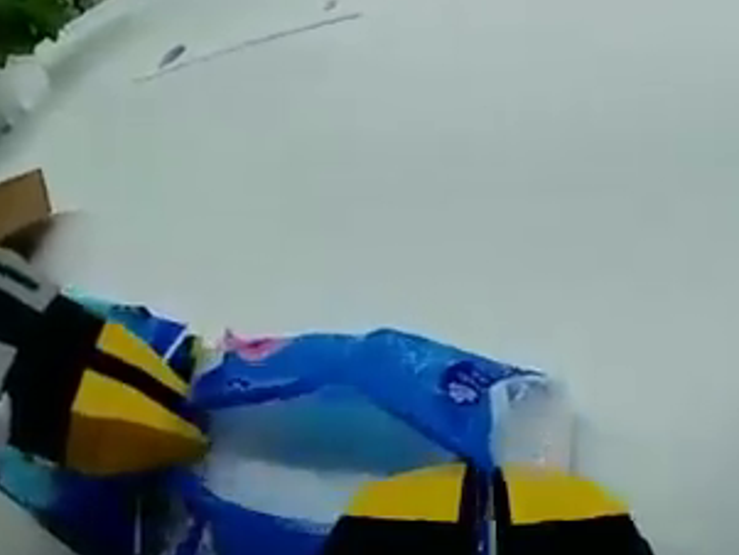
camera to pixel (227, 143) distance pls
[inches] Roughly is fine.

14 inches

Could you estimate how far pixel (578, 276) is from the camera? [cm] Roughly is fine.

19 centimetres

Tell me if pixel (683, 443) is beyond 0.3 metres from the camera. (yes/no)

No

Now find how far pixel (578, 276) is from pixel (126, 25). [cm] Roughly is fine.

90 centimetres

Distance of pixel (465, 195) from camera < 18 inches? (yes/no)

Yes

